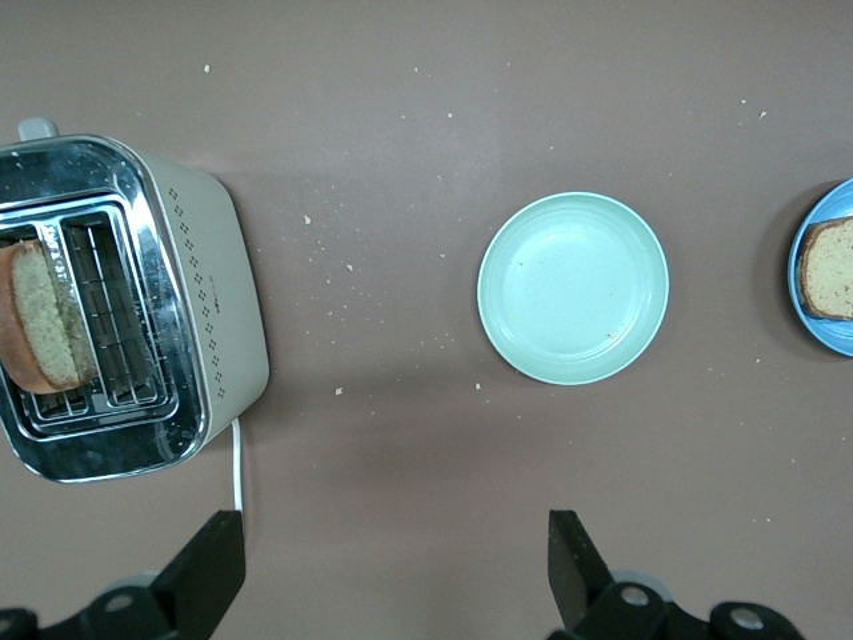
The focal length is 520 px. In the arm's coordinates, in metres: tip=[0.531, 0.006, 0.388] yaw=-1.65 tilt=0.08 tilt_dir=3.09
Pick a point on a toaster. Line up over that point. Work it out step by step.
Toaster: pixel (137, 230)
Spot straight below the gripper: (420, 322)
Error right in the image ≈ -0.192 m
Error up in the image ≈ 0.099 m
Image right, in the arm's axes = (cos(yaw), sin(yaw)) = (cos(-1.65), sin(-1.65)) = (-0.079, -0.997)
Image up, in the arm's axes = (-sin(yaw), cos(yaw)) = (0.997, -0.079)
Move = error right * image right + error up * image up = -0.192 * (-0.079, -0.997) + 0.099 * (0.997, -0.079) = (0.114, 0.184) m
Target = tip + move = (0.531, 0.006) + (0.114, 0.184) = (0.645, 0.190) m
Length of the move = sqrt(0.114^2 + 0.184^2) = 0.216 m
Lined up before the move (within 0.02 m)? 0.216 >= 0.02, so no
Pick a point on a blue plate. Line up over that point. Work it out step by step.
Blue plate: pixel (573, 286)
Spot straight below the gripper: (420, 322)
Error right in the image ≈ 0.164 m
Error up in the image ≈ 0.036 m
Image right, in the arm's axes = (cos(yaw), sin(yaw)) = (cos(-1.65), sin(-1.65)) = (-0.079, -0.997)
Image up, in the arm's axes = (-sin(yaw), cos(yaw)) = (0.997, -0.079)
Move = error right * image right + error up * image up = 0.164 * (-0.079, -0.997) + 0.036 * (0.997, -0.079) = (0.023, -0.166) m
Target = tip + move = (0.531, 0.006) + (0.023, -0.166) = (0.554, -0.160) m
Length of the move = sqrt(0.023^2 + (-0.166)^2) = 0.168 m
Lined up before the move (within 0.02 m)? 0.168 >= 0.02, so no
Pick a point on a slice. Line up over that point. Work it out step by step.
Slice: pixel (45, 350)
Spot straight below the gripper: (420, 322)
Error right in the image ≈ -0.245 m
Error up in the image ≈ 0.022 m (measured parallel to the ground, though from here the point appears below the landing spot)
Image right, in the arm's axes = (cos(yaw), sin(yaw)) = (cos(-1.65), sin(-1.65)) = (-0.079, -0.997)
Image up, in the arm's axes = (-sin(yaw), cos(yaw)) = (0.997, -0.079)
Move = error right * image right + error up * image up = -0.245 * (-0.079, -0.997) + 0.022 * (0.997, -0.079) = (0.041, 0.243) m
Target = tip + move = (0.531, 0.006) + (0.041, 0.243) = (0.572, 0.249) m
Length of the move = sqrt(0.041^2 + 0.243^2) = 0.246 m
Lined up before the move (within 0.02 m)? 0.246 >= 0.02, so no
